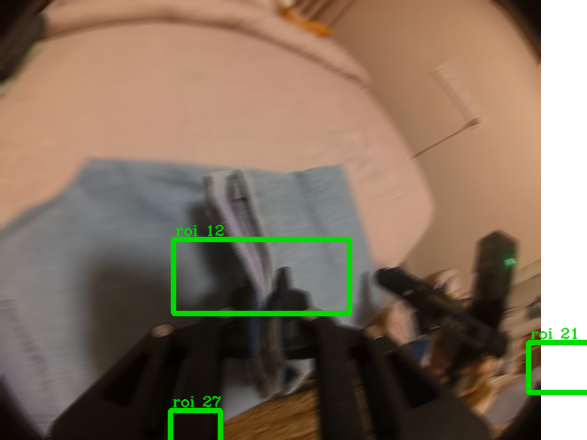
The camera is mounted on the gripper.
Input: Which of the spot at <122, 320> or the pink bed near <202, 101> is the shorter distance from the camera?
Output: The closer one is the spot at <122, 320>.
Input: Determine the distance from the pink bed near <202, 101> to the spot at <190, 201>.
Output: Around 146mm, point to point.
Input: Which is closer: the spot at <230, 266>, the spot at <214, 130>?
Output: The spot at <230, 266> is closer to the camera.
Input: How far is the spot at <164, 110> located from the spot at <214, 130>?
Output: Best guess: 65mm.
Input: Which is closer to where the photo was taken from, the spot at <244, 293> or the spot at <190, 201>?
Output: Pretty sure it's the spot at <244, 293>.
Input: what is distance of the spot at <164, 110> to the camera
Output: Depth: 181mm.
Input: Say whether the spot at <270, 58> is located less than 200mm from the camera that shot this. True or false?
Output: False.
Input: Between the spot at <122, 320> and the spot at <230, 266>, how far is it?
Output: approx 91mm
